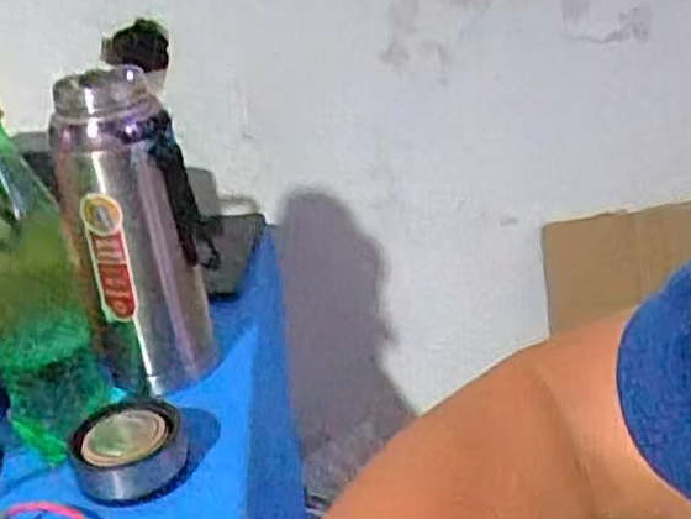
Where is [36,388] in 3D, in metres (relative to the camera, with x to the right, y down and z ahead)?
(-0.193, 0.081, 0.573)

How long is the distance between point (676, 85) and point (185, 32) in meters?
0.56

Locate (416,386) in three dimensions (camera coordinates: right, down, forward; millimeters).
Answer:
(94, 168, 1201)

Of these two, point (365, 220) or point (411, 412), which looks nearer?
point (365, 220)

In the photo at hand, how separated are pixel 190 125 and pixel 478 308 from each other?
0.45 m

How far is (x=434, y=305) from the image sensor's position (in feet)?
3.71

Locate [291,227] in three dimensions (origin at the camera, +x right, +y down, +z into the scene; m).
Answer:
(-0.058, -0.034, 0.988)

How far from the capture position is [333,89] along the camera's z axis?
772 mm

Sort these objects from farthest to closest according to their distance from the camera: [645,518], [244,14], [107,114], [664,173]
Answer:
[664,173] > [244,14] > [107,114] > [645,518]

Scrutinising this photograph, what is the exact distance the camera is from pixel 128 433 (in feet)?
1.90

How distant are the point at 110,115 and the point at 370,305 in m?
0.58

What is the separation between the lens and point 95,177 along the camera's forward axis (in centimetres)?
58.3

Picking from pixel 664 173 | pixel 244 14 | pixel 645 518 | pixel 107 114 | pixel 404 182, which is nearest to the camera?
pixel 645 518

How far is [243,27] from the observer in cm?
70.4

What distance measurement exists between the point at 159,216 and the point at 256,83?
0.774ft

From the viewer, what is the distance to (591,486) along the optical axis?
0.31 metres

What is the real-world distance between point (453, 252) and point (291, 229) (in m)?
0.22

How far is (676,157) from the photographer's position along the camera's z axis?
1074 mm

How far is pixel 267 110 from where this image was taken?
849mm

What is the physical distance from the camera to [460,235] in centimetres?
107.3

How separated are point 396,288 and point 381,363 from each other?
127 millimetres

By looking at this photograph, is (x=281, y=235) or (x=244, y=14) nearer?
(x=244, y=14)

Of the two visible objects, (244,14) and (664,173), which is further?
(664,173)
